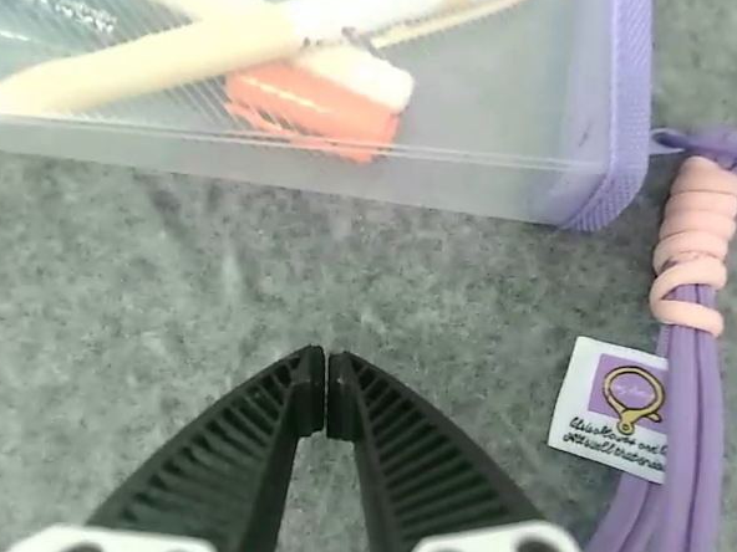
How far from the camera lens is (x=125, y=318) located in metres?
0.132

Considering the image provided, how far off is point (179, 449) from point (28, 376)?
0.194ft

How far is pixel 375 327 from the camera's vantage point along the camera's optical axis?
0.449 ft

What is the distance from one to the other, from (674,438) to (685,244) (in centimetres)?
4.6

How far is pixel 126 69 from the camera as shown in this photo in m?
0.125

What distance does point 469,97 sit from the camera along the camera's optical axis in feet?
0.481

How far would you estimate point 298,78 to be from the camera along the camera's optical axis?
12.7 centimetres

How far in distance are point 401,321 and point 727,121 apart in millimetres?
106

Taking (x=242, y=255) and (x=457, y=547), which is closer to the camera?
(x=457, y=547)

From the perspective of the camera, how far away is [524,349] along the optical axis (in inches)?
5.49

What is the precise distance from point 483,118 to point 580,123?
26 mm

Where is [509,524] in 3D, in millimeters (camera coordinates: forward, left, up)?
(78, -20, -34)

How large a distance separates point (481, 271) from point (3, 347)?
4.48 inches

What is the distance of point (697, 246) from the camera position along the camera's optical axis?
0.434ft

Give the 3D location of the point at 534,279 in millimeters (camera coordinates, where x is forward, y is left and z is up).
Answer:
(142, -42, -1)

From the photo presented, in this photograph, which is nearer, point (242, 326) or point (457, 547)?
point (457, 547)

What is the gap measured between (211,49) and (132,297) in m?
0.060

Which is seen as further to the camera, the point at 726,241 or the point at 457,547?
the point at 726,241

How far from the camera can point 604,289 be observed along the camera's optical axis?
143 millimetres

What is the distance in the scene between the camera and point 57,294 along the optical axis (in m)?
0.132

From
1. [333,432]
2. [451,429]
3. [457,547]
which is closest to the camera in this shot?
[457,547]

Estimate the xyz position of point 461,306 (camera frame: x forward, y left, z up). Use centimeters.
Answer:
(13.9, -2.3, -0.8)

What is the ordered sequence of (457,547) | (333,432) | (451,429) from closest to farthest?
1. (457,547)
2. (451,429)
3. (333,432)
